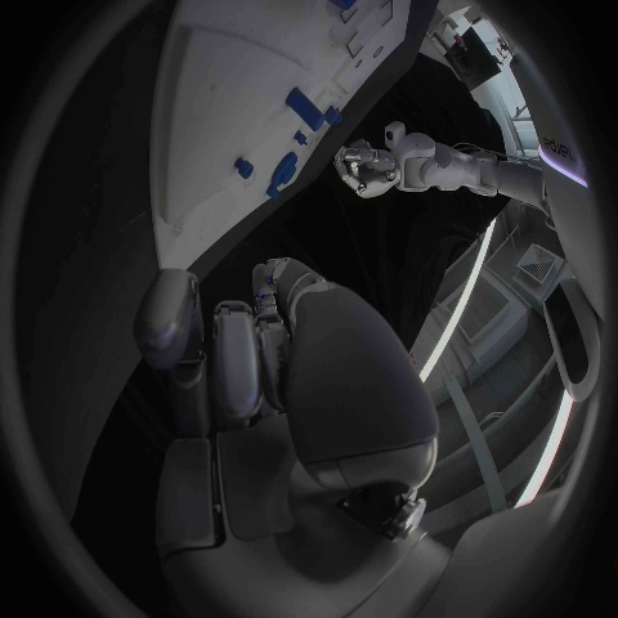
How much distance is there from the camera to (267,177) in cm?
25.4

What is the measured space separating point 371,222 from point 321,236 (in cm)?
28.6

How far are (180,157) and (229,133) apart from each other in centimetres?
4.2

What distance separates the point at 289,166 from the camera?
266 mm

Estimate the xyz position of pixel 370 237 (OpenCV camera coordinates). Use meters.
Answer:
(0.342, -0.298, 0.835)

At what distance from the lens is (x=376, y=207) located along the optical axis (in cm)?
81.0

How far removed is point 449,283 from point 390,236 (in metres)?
1.88

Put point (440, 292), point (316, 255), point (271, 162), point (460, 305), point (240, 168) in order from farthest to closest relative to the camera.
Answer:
point (440, 292) > point (460, 305) > point (316, 255) > point (271, 162) > point (240, 168)

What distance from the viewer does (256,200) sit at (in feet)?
0.94

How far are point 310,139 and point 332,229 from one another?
519mm

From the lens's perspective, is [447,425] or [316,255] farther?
[447,425]

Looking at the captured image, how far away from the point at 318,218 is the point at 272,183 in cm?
53.0

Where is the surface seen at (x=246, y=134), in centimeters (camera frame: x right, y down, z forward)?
(-4.8, -11.7, 11.2)

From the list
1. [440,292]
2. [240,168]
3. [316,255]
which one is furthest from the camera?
[440,292]

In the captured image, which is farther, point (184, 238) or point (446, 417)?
point (446, 417)

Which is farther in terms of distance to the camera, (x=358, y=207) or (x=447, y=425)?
(x=447, y=425)

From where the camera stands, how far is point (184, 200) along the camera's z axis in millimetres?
102

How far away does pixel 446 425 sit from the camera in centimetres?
143.2

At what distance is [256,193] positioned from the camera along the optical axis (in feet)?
0.88

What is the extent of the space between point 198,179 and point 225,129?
0.04m

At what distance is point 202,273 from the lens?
0.958 feet

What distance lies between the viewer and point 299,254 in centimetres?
77.3

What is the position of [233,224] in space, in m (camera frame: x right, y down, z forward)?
(-0.119, -0.114, 0.264)
